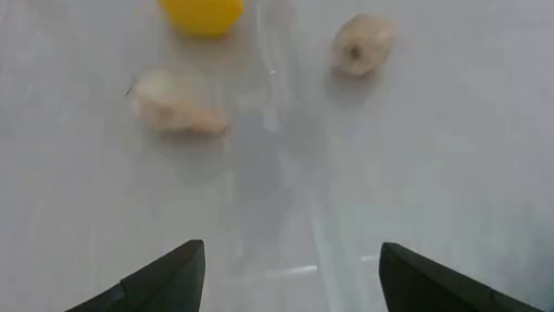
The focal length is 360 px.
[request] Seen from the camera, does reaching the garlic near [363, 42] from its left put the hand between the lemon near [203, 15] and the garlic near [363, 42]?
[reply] yes
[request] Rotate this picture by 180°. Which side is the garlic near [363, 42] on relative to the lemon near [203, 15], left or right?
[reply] left
